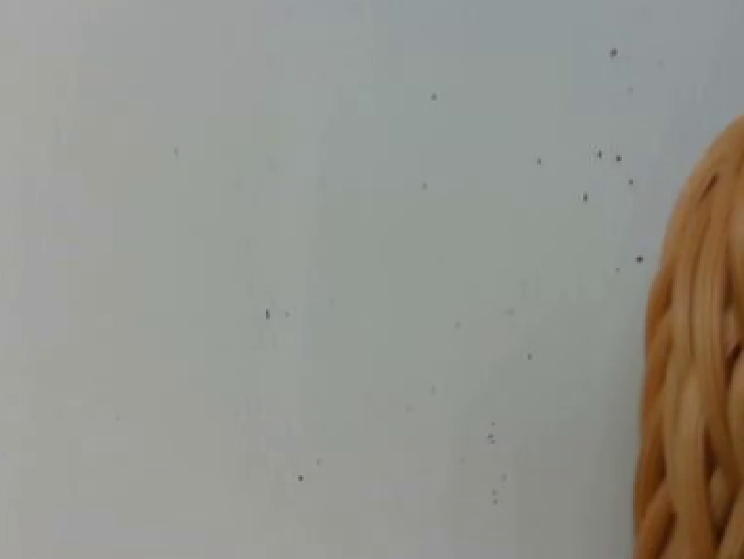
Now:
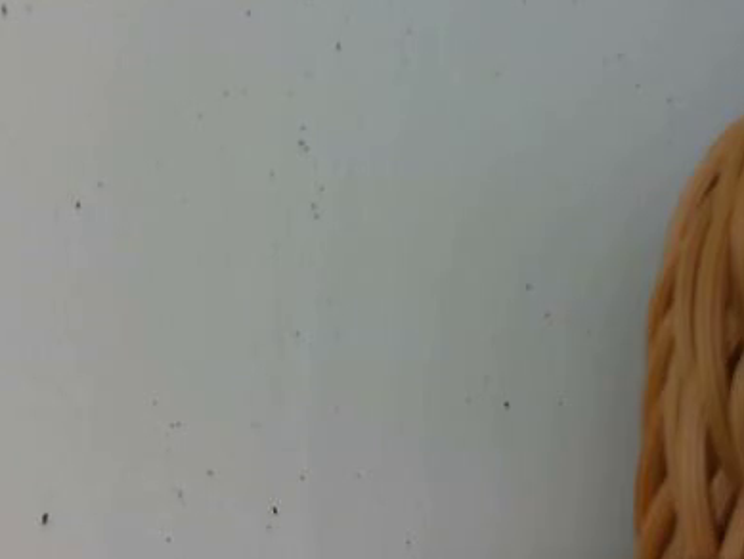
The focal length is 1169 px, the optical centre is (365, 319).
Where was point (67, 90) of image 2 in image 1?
[313, 382]
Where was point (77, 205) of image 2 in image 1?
[306, 479]
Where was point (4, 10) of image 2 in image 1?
[272, 313]
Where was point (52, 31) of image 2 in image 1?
[308, 333]
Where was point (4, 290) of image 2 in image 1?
[236, 547]
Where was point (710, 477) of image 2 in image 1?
moved
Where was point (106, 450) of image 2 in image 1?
out of view
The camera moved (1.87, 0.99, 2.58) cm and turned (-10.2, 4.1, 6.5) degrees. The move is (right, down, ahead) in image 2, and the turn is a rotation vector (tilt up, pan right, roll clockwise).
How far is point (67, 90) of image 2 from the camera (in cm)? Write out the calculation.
Same point in image 1: (313, 382)
Lens distortion: small
With the camera's turn undone = (313, 382) rotated by (10.2, -4.1, -6.5) degrees = (224, 184)
Shift in x = 224 - 67 = 157 px
Pixels from centre = 224 - 365 = -141 px
Depth = (focal length * move right - pixels from centre * move ahead) / shift = (1169 * 1.87 - (-141) * 2.58) / 157 = (2186.03 - (-363.78)) / 157 = 2549.81 / 157 = 16.2 cm
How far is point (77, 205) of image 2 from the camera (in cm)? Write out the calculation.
Same point in image 1: (306, 479)
Lens distortion: small
With the camera's turn undone = (306, 479) rotated by (10.2, -4.1, -6.5) degrees = (229, 281)
Shift in x = 229 - 77 = 152 px
Pixels from centre = 229 - 365 = -136 px
Depth = (focal length * move right - pixels from centre * move ahead) / shift = (1169 * 1.87 - (-136) * 2.58) / 152 = (2186.03 - (-350.88)) / 152 = 2536.91 / 152 = 16.7 cm
